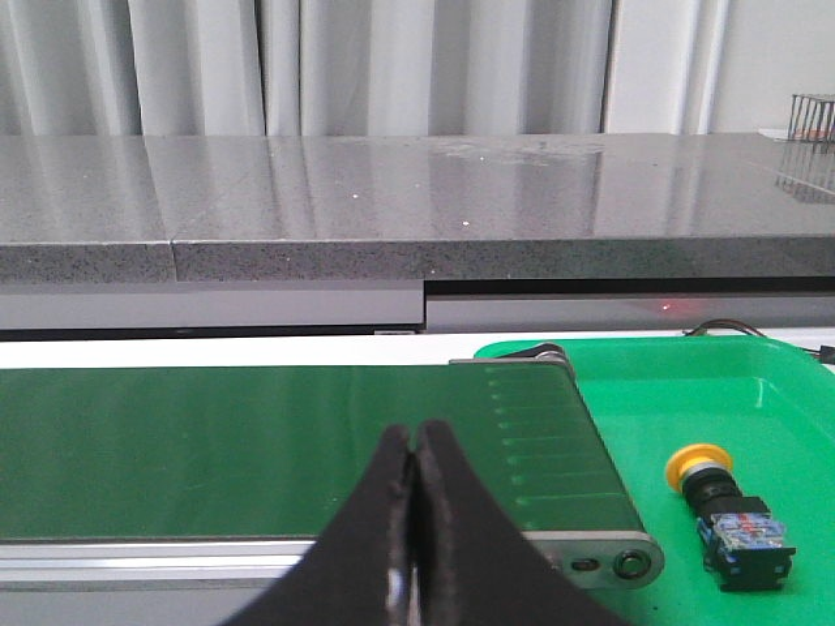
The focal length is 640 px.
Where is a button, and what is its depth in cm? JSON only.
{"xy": [727, 502], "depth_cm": 34.6}
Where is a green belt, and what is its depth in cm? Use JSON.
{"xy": [261, 442], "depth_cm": 33.9}
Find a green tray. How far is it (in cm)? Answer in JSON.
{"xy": [783, 390], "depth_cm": 49.8}
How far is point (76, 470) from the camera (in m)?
0.318
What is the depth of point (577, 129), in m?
1.185
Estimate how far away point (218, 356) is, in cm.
57.2
